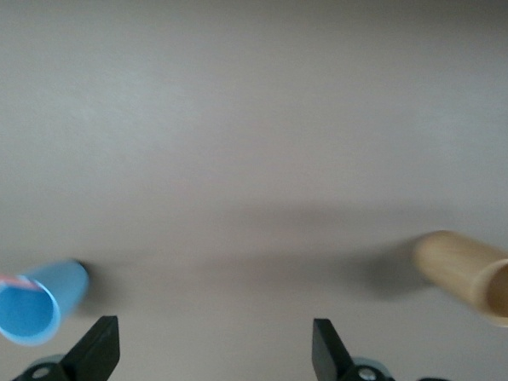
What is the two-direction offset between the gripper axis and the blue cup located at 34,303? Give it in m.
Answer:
0.256 m to the left, 0.098 m down
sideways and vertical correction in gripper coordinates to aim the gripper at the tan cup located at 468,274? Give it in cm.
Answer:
27.5 cm to the right, 4.3 cm down
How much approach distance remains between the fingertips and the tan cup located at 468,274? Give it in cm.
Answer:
20.7 cm
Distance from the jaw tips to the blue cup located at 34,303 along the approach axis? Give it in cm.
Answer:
25.6 cm
